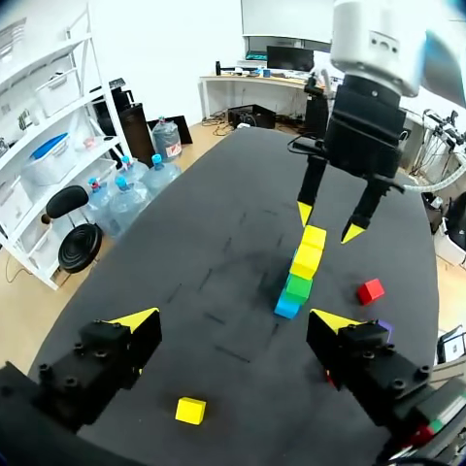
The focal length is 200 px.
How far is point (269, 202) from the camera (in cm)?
42.5
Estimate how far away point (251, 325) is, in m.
0.27
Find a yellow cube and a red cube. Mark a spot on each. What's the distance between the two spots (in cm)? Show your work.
Yellow cube: at (307, 259), depth ≈ 23.3 cm
Red cube: at (372, 290), depth ≈ 25.6 cm
Gap in the image plane ≈ 13.9 cm
Depth gap = 25.6 - 23.3 = 2.3 cm
Distance = √(gap in the image plane² + depth gap²) = √(13.9² + 2.3²) = 14.1 cm
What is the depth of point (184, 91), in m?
1.97
